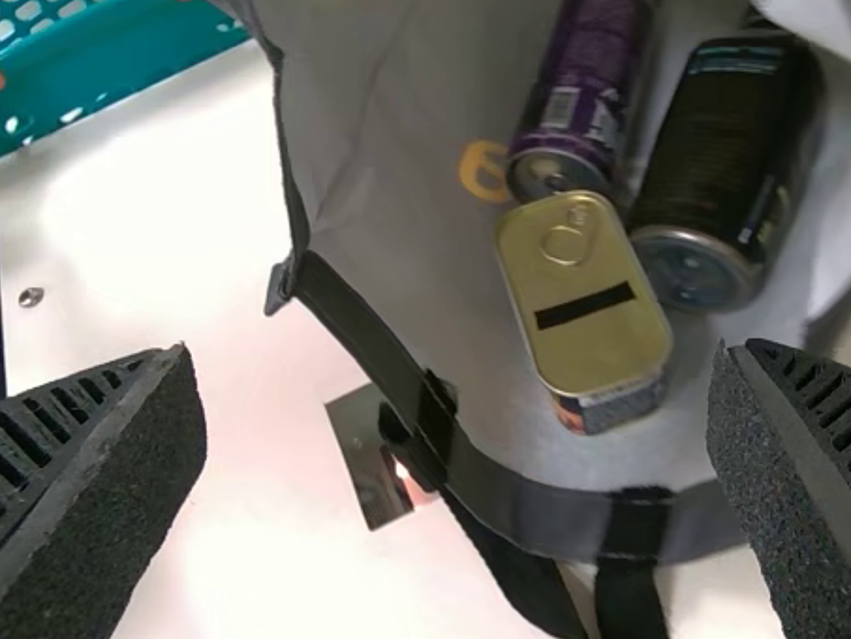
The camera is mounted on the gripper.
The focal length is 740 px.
If this photo were mirrored left to right, would the part of the tin near <739, 140> end up on the left half?
1. no
2. yes
2. yes

Would a small pan to the left move the tin near <739, 140> closer to the edge of the picture?
1. yes
2. no
1. yes

